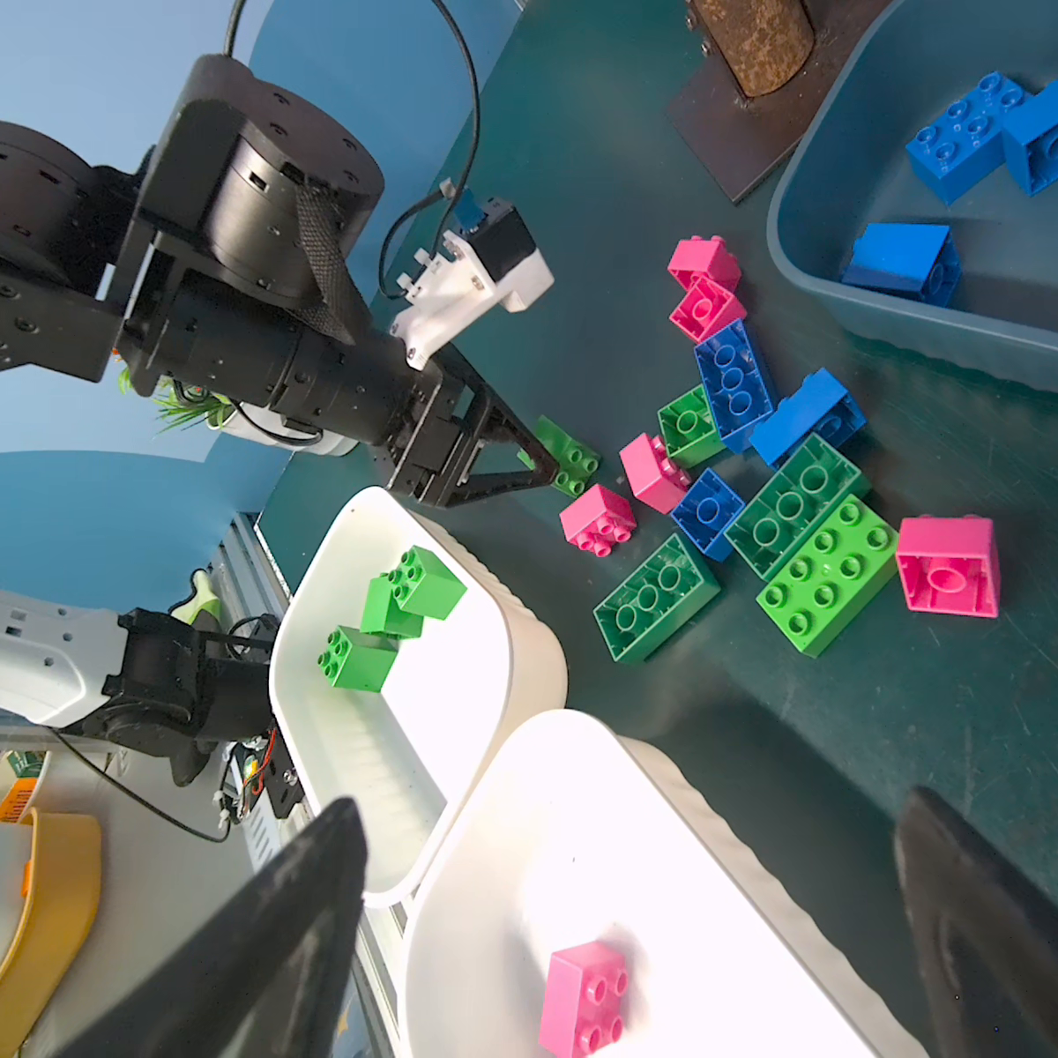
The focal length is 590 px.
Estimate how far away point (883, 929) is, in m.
0.226
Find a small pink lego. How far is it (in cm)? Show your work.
Location: (945, 548)
Opposite edges: (948, 518), (948, 613)
Apparent size = 613 - 518 = 95 px
Real size ≈ 3.9 cm
Depth = focal length · real size / apparent size = 590 · 3.9 / 95 = 24.2 cm
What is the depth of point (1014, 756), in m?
0.218
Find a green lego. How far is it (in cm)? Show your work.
Location: (669, 585)
Opposite edges: (608, 645), (701, 557)
Apparent size = √((701 - 608)² + (645 - 557)²) = 128 px
Real size ≈ 7.0 cm
Depth = focal length · real size / apparent size = 590 · 7.0 / 128 = 32.3 cm
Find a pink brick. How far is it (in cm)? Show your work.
Location: (657, 479)
Opposite edges: (628, 443), (676, 504)
Apparent size = √((676 - 628)² + (504 - 443)²) = 78 px
Real size ≈ 4.2 cm
Depth = focal length · real size / apparent size = 590 · 4.2 / 78 = 31.8 cm
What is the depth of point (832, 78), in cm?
37.3
